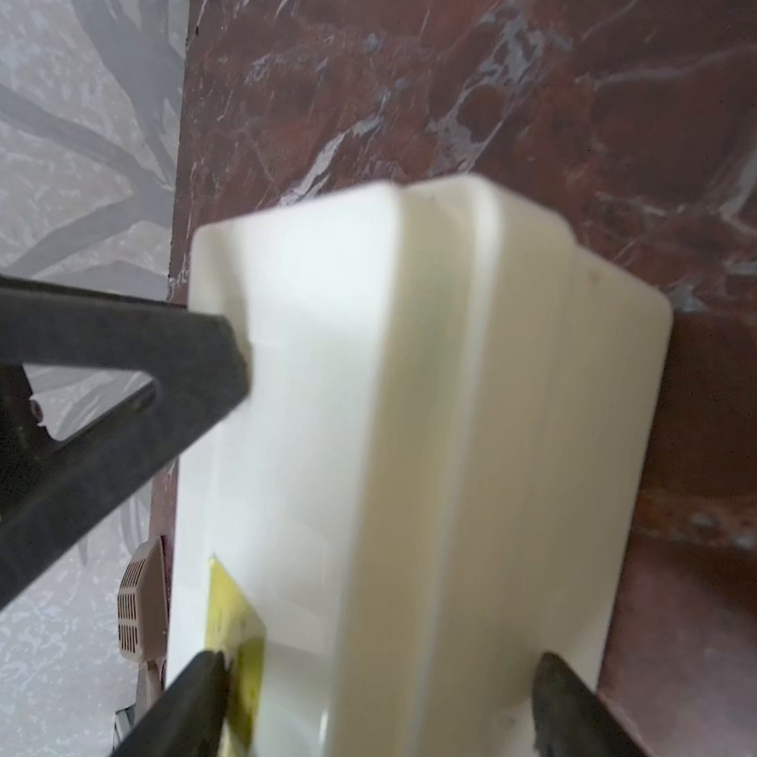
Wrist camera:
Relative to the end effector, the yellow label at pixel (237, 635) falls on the left.
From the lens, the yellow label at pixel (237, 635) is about 9 cm away.
